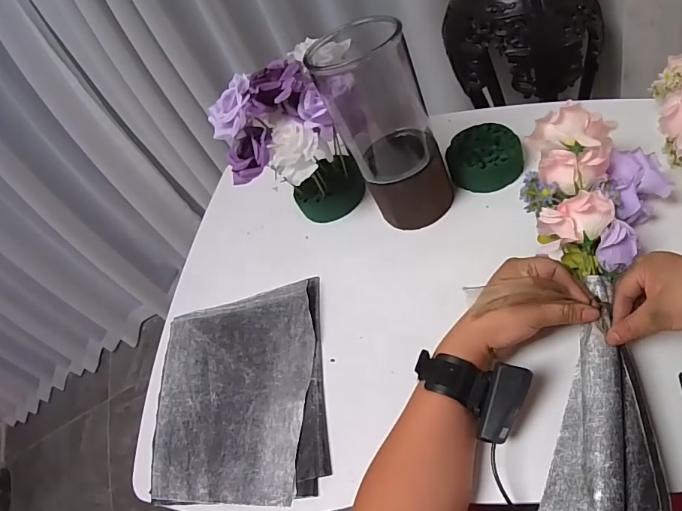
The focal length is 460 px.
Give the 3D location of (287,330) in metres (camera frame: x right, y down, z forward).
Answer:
(-0.068, 0.088, 0.562)

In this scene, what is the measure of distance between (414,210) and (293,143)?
0.169 meters

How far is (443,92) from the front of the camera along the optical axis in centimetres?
119.0

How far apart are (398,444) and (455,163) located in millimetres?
356

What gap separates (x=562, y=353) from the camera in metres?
0.392

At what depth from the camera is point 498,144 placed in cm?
55.5

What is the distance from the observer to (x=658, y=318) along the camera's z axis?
29.3 cm

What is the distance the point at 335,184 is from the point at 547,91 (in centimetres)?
60.7

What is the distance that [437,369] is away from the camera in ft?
1.249

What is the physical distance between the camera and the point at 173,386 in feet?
1.997

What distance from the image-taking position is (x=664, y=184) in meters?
0.410

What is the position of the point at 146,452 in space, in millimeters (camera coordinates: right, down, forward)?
(-298, 252, 574)

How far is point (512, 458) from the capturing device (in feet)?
1.214

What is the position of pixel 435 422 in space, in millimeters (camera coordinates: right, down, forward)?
(73, 136, 355)

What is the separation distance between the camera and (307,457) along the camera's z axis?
45.8 cm
